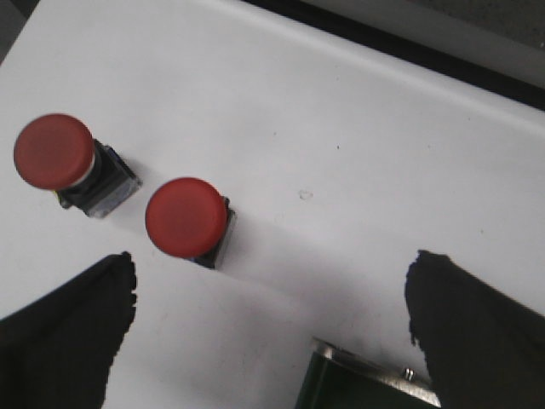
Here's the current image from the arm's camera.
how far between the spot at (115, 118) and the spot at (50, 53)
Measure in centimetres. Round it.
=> 7
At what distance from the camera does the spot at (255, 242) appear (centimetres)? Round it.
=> 27
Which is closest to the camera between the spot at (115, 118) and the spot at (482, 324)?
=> spot at (482, 324)
